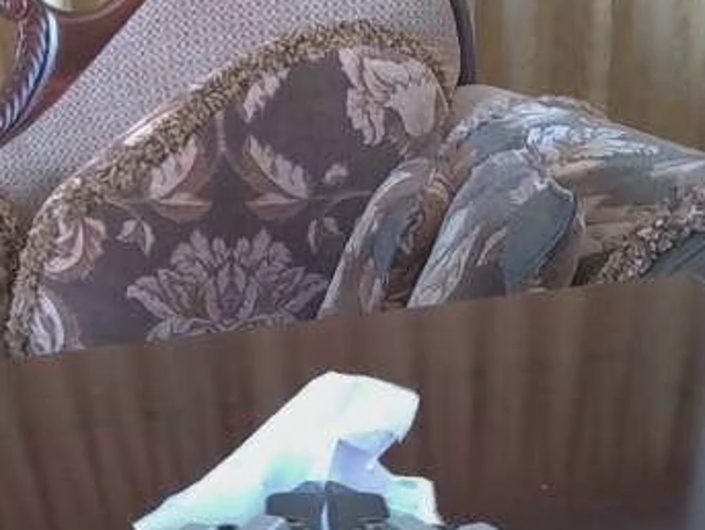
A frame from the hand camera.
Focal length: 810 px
the point at (562,38) camera distance (cm) = 218
the point at (447,282) z-depth (cm) = 84
the point at (272,7) to the point at (208,118) straight line (cm) = 28
the point at (541,187) depth (from camera) (cm) = 80
